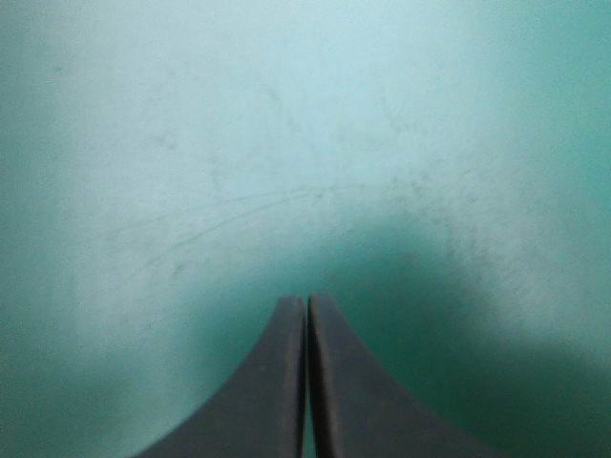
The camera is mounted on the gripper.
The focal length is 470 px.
Looking through the camera, the point at (45,366) is about 24.7 cm away.
A straight line from the point at (45,366) to the point at (438,373) would be 25.8 cm long.
Checking the point at (605,366) against the point at (138,304), the one with less depth is the point at (138,304).
In the comparison between the point at (438,373) and the point at (104,377), the closer to the camera is the point at (104,377).
The point at (139,148) is at a depth of 30.2 cm.
